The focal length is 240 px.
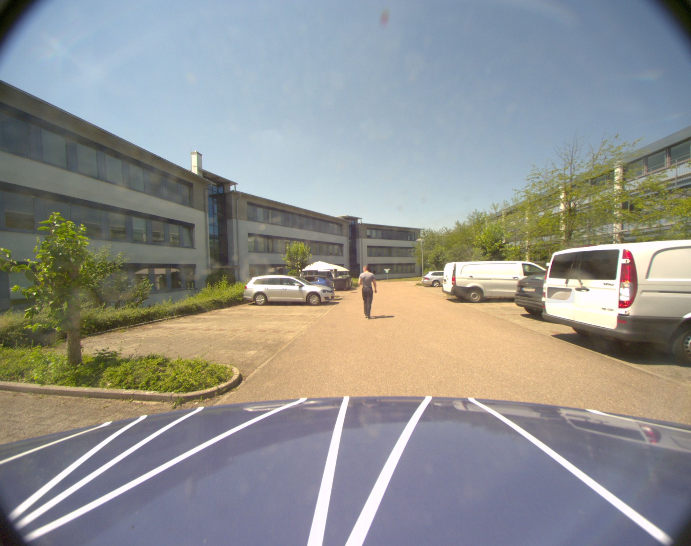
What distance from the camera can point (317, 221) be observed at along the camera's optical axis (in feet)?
111

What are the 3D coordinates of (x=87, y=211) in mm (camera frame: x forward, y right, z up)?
(12671, -13526, 3343)

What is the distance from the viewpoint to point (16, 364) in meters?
3.94

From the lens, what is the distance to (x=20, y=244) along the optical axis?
10.2 m

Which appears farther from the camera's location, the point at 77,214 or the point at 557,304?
the point at 77,214

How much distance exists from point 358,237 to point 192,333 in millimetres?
37085

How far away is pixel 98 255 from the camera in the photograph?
1289 cm

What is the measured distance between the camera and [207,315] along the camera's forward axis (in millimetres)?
9963

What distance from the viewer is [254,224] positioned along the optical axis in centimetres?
2521

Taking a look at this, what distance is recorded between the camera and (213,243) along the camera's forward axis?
73.3 ft

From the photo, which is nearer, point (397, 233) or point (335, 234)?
point (335, 234)

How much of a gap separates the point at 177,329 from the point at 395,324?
6729mm

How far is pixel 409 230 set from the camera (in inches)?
1901

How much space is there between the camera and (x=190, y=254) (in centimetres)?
1905

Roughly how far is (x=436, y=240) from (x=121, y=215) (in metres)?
31.6

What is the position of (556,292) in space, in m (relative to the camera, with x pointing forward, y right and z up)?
(4.87, 4.21, -0.33)

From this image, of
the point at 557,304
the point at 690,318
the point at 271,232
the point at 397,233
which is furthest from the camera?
the point at 397,233

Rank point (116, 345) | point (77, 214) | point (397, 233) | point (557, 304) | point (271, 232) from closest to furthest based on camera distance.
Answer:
point (557, 304), point (116, 345), point (77, 214), point (271, 232), point (397, 233)

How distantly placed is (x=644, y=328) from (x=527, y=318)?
15.1 ft

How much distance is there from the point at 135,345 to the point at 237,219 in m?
19.9

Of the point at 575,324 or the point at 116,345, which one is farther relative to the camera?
the point at 116,345

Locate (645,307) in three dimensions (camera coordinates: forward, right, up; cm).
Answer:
(349, 429, -45)

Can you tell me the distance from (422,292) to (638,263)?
14.0 metres
